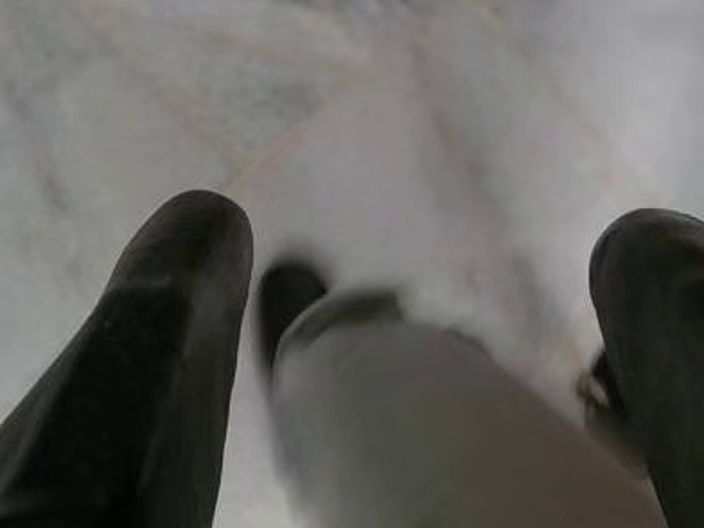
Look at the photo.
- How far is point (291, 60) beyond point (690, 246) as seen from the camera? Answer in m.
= 0.522
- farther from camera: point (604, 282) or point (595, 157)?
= point (595, 157)
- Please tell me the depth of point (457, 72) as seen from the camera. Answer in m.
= 0.625
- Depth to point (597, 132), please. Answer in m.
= 0.648
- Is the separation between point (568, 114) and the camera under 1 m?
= Yes
